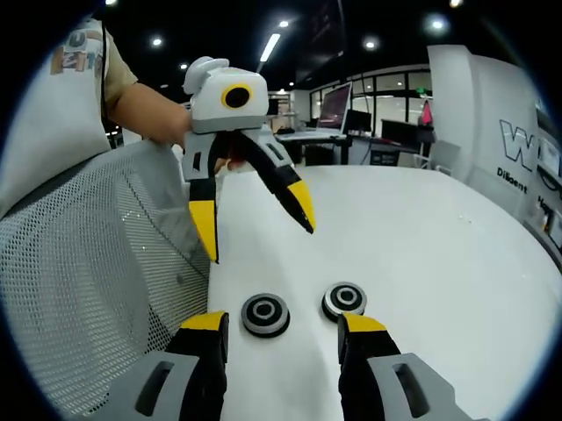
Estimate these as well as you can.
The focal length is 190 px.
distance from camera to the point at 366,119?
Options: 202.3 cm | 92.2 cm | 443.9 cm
202.3 cm
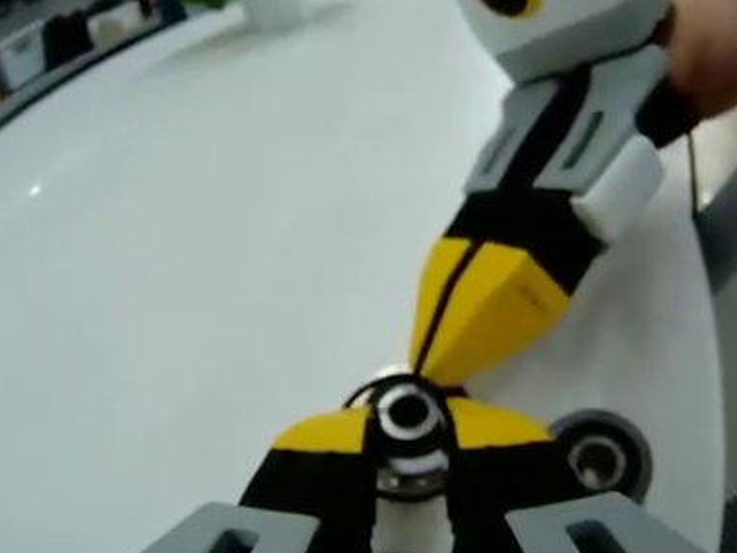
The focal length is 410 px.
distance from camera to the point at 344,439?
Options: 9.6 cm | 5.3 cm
9.6 cm
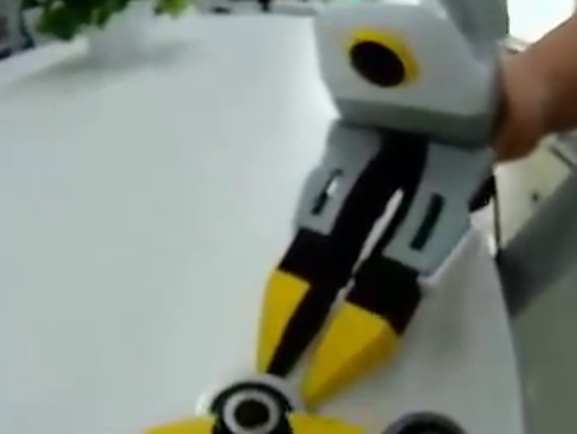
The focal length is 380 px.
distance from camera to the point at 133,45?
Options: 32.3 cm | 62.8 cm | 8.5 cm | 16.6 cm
62.8 cm
